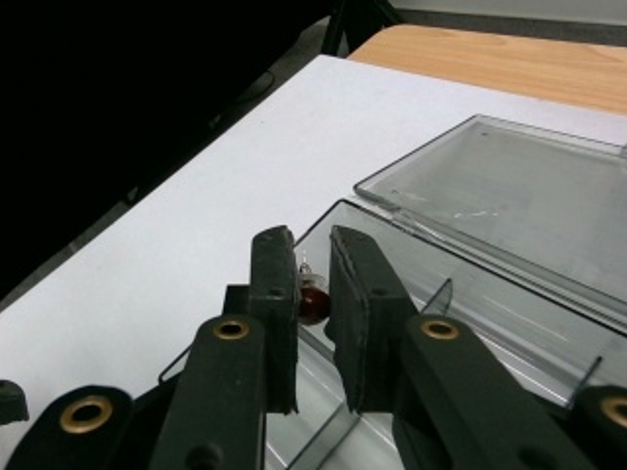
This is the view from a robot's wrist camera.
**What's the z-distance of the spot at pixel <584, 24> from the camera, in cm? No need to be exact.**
The depth is 133cm.

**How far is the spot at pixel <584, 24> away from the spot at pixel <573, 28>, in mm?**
About 34mm, straight-line.

